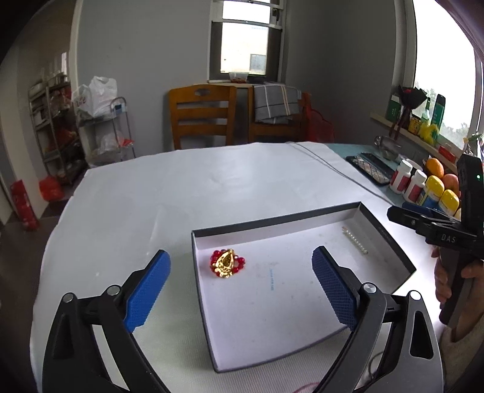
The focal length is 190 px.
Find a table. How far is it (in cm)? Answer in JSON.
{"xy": [211, 187], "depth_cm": 37.1}
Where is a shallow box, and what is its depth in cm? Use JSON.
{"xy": [390, 241], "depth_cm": 22.6}
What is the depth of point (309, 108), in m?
1.054
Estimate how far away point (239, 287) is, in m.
0.210
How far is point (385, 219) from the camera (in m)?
0.316
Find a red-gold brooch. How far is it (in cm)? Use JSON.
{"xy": [227, 263], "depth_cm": 22.8}
